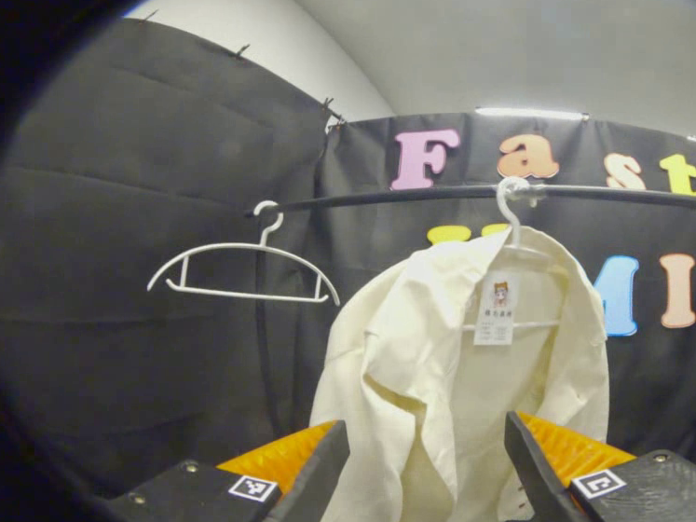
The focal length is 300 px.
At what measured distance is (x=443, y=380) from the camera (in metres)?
0.27

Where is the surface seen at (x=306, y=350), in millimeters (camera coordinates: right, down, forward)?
(-204, 450, 1282)

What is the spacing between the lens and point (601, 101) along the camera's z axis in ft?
4.44

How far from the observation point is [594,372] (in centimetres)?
26.4

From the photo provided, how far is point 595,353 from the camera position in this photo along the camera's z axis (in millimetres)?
269

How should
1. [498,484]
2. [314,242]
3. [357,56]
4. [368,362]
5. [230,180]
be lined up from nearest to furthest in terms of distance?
1. [368,362]
2. [498,484]
3. [230,180]
4. [314,242]
5. [357,56]

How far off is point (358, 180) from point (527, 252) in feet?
3.71

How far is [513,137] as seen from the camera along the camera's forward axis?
3.518 feet

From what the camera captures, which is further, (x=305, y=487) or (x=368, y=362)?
(x=368, y=362)

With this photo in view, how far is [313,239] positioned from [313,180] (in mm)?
339

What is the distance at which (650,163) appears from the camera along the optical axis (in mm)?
748

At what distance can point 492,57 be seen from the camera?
147.7cm

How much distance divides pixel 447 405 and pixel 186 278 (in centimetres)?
90.2

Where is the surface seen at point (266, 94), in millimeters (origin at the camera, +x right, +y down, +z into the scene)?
(-424, -848, 1133)

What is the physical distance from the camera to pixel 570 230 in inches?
35.98

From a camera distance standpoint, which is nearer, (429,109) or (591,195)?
(591,195)

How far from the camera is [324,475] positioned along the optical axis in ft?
0.33

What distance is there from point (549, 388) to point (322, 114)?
1667mm

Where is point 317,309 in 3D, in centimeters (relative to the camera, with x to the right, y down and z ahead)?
(-14.0, 23.4, 128.6)

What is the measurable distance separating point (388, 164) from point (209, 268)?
36.33 inches

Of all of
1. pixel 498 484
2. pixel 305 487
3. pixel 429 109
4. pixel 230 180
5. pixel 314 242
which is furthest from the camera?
pixel 429 109

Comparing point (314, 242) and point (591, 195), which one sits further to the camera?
point (314, 242)

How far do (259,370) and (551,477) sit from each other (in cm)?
121.5
